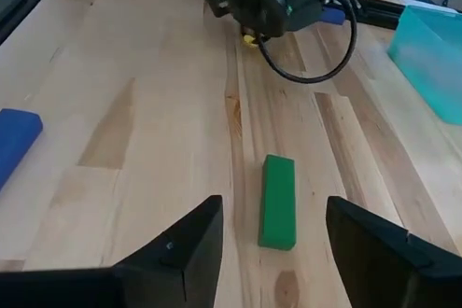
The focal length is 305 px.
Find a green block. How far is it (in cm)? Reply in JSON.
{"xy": [276, 202], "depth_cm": 22.1}
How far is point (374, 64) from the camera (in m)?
0.432
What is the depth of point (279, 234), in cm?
20.4
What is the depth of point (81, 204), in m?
0.200
